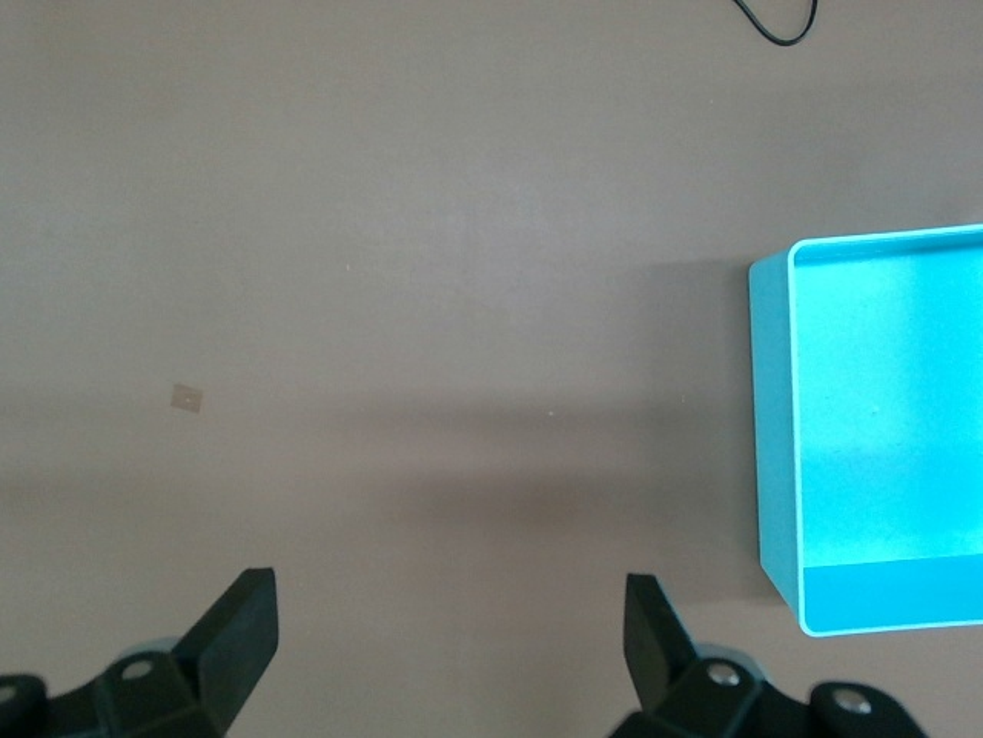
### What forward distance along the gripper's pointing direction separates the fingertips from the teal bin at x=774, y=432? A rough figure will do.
approx. 34 cm

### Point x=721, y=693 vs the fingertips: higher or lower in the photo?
lower

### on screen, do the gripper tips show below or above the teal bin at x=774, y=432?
below

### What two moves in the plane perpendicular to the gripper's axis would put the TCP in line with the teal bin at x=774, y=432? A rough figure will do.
right 25 cm and down 3 cm

